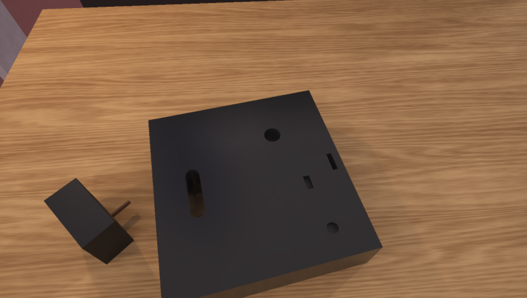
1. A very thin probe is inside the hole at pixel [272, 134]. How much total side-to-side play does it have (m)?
0.016
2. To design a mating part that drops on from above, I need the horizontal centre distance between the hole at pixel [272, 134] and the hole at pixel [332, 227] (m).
0.107
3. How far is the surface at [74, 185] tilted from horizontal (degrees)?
0
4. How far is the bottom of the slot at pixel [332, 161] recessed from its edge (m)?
0.010
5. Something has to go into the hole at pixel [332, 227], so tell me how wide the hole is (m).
0.010
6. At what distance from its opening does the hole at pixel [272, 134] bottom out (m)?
0.011
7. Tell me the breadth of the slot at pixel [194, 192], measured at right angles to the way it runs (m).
0.013
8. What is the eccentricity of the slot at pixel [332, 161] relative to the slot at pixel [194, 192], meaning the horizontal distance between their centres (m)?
0.129
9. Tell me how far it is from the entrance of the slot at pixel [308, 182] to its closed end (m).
0.005
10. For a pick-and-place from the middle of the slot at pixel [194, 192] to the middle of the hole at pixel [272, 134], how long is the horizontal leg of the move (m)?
0.094
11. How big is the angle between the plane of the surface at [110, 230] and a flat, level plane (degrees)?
90
